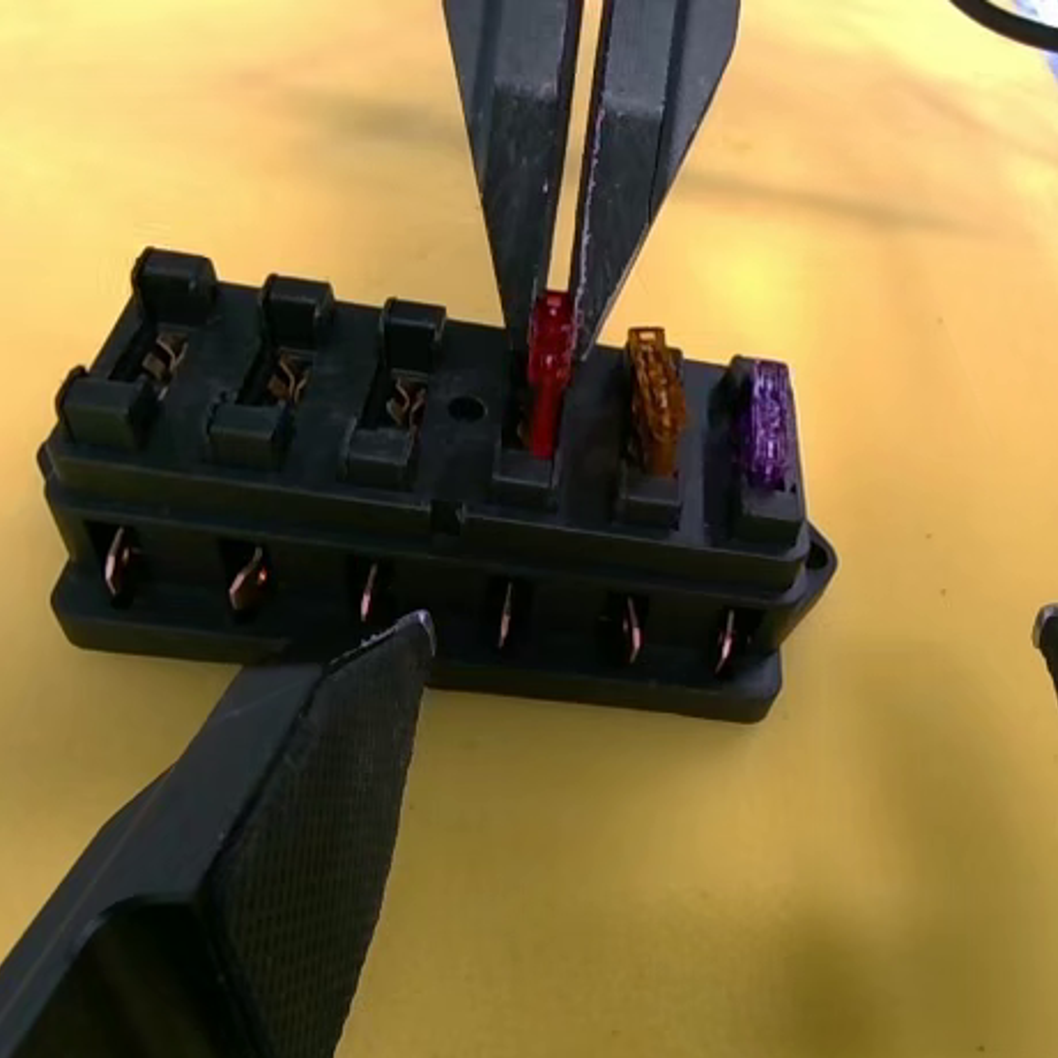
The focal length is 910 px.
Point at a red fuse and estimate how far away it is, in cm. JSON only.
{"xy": [548, 362], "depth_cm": 10.9}
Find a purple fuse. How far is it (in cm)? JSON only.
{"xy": [769, 424], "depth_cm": 11.5}
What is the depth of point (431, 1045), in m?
0.092
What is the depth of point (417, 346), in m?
0.118
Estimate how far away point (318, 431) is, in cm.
10.8
